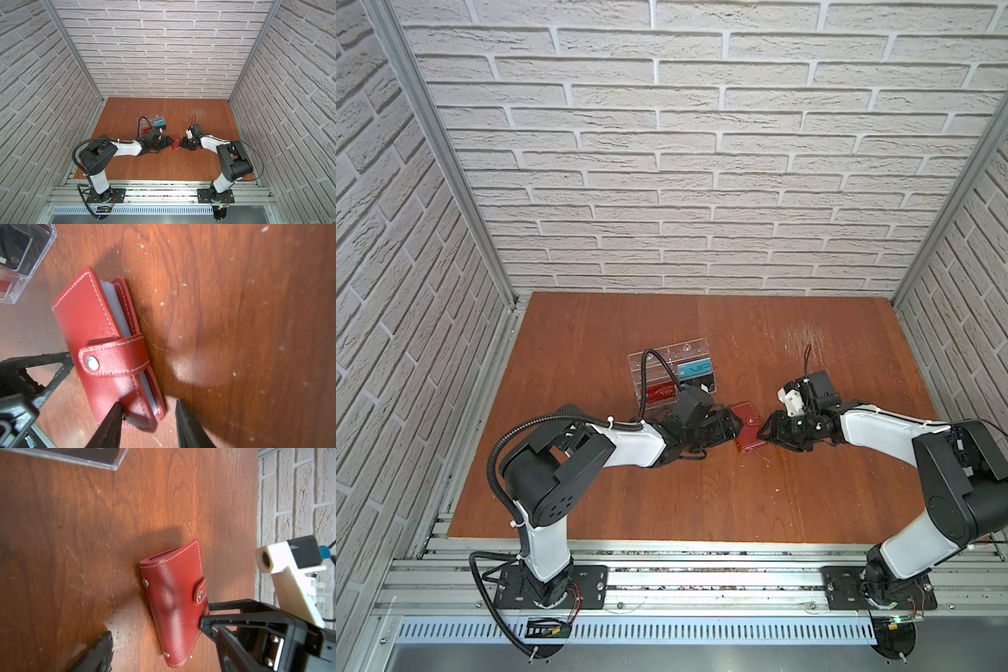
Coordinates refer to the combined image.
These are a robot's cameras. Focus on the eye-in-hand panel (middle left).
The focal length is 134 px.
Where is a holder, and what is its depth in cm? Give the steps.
Location: (93, 322)
Endpoints: (80, 272), (132, 426)
Apparent size = sqrt((132 - 80)^2 + (426 - 272)^2) = 163 px
Actual size: about 10.2 cm
Depth = focal length * actual size / apparent size = 134 * 10.2 / 163 = 8.4 cm
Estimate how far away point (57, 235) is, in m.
0.13
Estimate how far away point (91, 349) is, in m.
0.09
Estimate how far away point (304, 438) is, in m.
0.06
